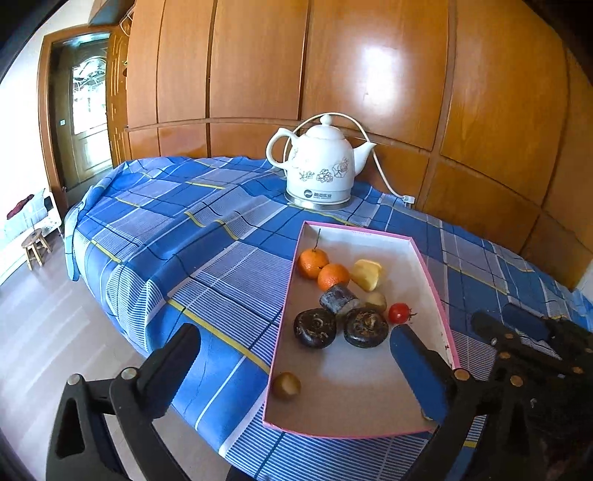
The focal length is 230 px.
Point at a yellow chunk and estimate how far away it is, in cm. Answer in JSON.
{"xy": [367, 271], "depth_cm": 28.7}
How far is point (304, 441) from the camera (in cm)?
15.0
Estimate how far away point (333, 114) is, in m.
0.521
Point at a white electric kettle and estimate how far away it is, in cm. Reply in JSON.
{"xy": [322, 166], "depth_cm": 41.8}
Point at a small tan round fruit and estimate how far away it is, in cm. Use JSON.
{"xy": [285, 384], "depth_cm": 16.7}
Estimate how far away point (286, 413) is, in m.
0.164
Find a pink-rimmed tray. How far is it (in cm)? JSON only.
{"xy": [355, 391], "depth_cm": 18.4}
